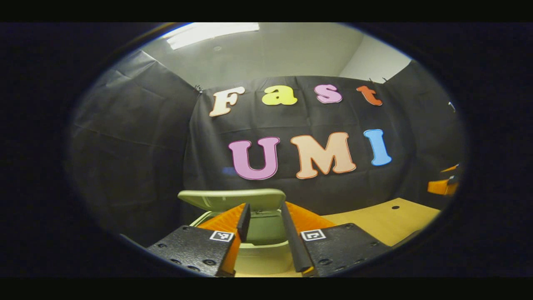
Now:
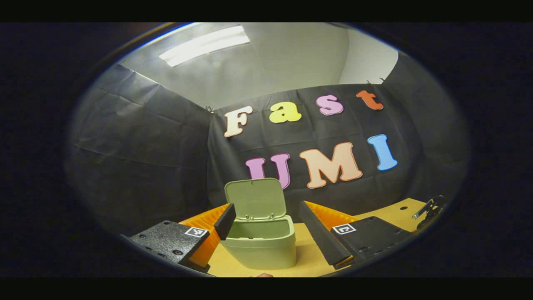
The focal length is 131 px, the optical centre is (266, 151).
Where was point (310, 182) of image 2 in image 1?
[299, 172]
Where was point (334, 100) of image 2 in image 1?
[334, 90]
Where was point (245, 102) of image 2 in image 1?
[238, 83]
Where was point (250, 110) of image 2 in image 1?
[242, 90]
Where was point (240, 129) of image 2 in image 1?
[227, 109]
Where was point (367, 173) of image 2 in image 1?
[360, 167]
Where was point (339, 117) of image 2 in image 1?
[337, 107]
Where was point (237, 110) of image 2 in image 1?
[228, 90]
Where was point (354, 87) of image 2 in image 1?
[356, 82]
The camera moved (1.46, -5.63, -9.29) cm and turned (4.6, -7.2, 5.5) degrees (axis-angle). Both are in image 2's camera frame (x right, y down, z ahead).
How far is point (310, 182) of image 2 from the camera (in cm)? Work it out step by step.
Same point in image 1: (299, 172)
Lens distortion: too large to triangulate
Estimated depth: about 75.0 cm
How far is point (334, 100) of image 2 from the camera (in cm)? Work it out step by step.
Same point in image 1: (334, 90)
Lens distortion: too large to triangulate
Estimated depth: about 86.8 cm
